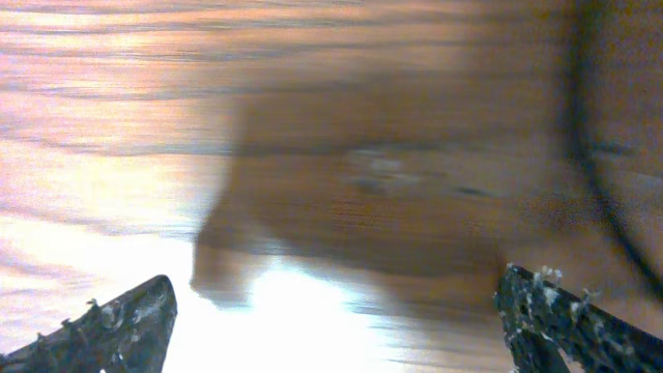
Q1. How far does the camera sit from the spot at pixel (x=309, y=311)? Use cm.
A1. 10.5 centimetres.

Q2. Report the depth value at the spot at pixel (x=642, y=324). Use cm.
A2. 9.4 centimetres.

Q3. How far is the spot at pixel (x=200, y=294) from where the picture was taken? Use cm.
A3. 10.8 centimetres.

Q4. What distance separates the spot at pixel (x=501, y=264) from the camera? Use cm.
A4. 9.6 centimetres.

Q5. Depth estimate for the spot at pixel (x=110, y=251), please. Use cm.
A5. 10.9 centimetres.

